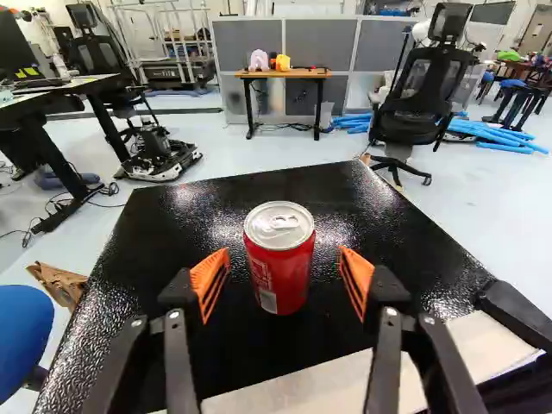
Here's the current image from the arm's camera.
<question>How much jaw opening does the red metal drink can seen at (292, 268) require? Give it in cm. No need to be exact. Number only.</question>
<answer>5</answer>
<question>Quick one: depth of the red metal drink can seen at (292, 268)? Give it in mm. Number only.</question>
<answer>157</answer>
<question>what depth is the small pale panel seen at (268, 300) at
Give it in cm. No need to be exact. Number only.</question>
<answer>19</answer>
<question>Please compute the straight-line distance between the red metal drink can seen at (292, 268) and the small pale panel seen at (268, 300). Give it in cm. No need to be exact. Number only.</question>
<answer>5</answer>
